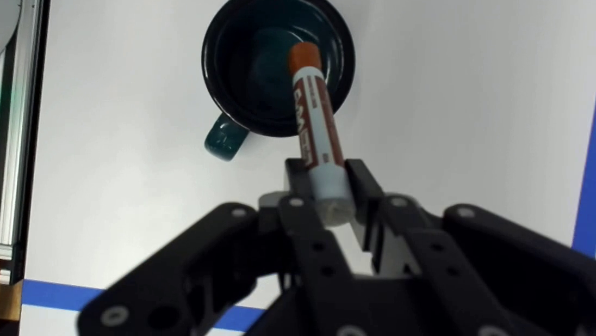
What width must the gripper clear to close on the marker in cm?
1.7
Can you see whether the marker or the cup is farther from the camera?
cup
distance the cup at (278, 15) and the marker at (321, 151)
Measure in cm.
17.1
